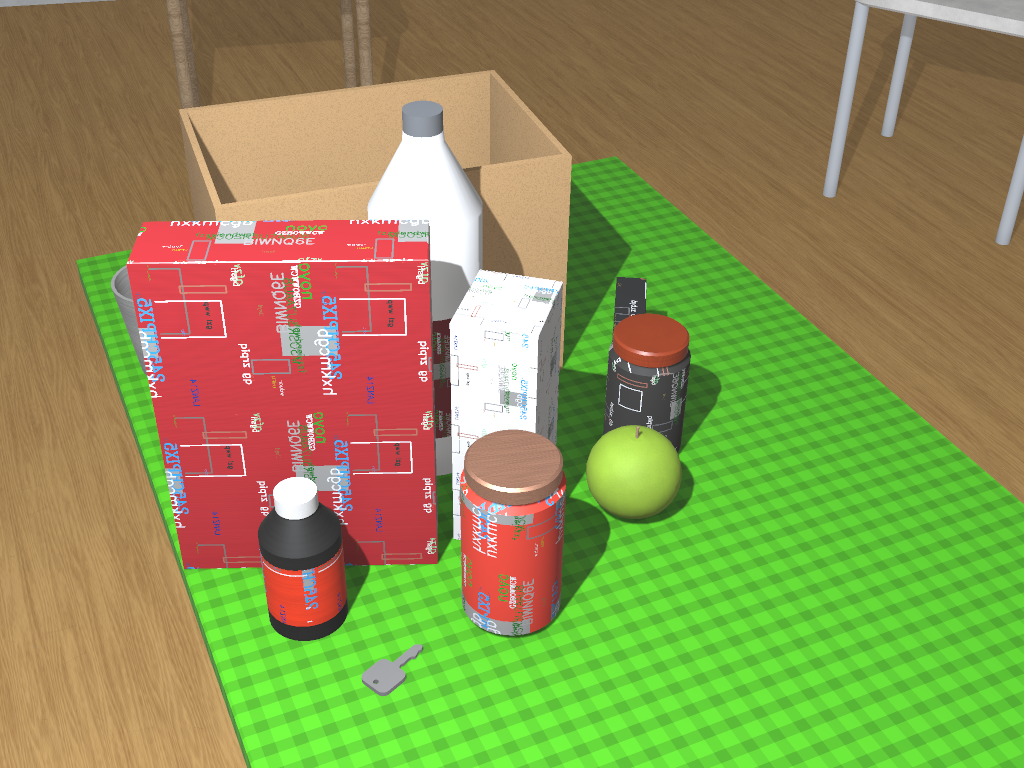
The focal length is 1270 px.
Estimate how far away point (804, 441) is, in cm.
112.0
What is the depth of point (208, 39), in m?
3.53
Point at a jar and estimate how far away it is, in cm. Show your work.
Position in the image: (648, 375)
Opposite edges: (641, 425), (654, 314)
Span in pixels = sqrt((654 - 641)**2 + (425 - 314)**2) = 112 px
True span ~ 9.2 cm
Depth = focal length * true span / span in pixels = 1270 * 9.2 / 112 = 104.3 cm
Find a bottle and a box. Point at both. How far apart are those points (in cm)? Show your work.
Bottle: at (303, 563), depth ~ 87.8 cm
Box: at (292, 379), depth ~ 88.0 cm
Offset in the image plane ~ 12.7 cm
Depth offset = 88.0 - 87.8 = 0.2 cm
Distance = sqrt(offset in the image plane**2 + depth offset**2) = sqrt(12.7**2 + 0.2**2) = 12.7 cm
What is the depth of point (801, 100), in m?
3.24
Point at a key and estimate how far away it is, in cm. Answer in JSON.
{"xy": [389, 672], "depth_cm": 89.4}
